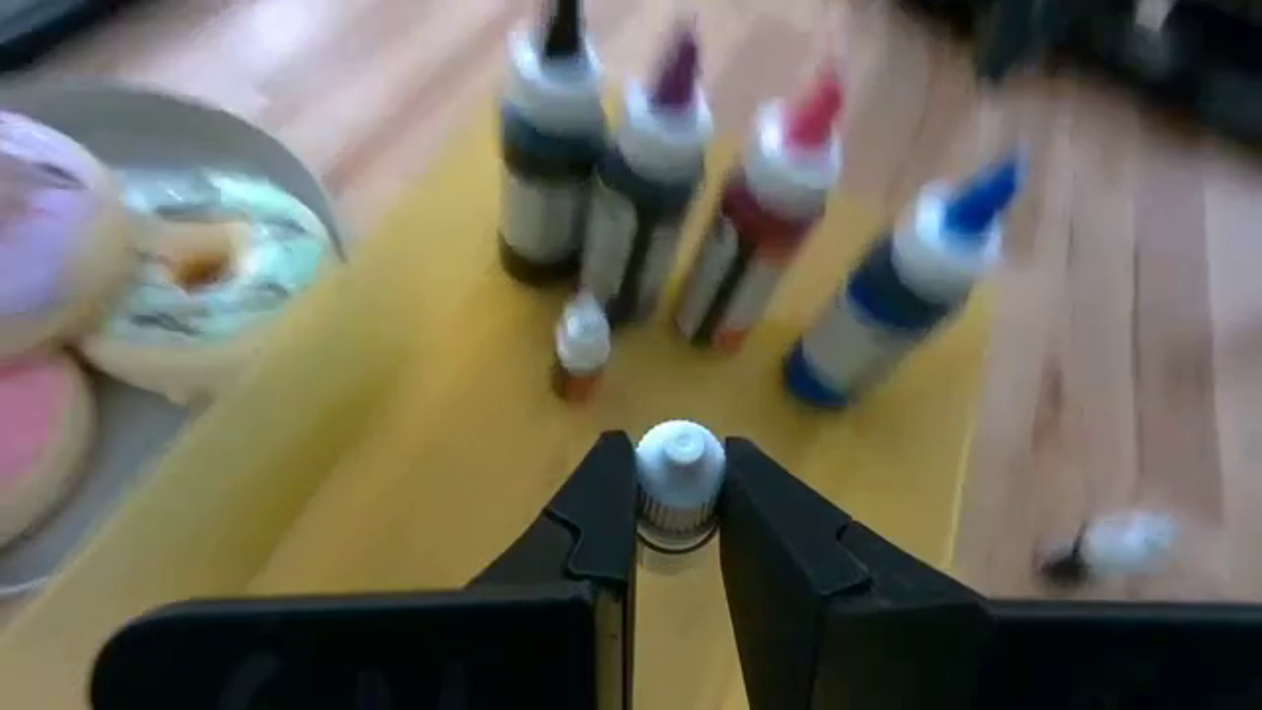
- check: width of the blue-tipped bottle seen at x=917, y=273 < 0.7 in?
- No
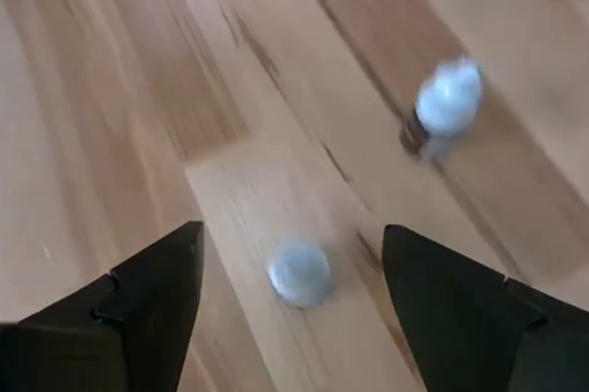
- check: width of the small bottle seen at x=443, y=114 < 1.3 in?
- Yes
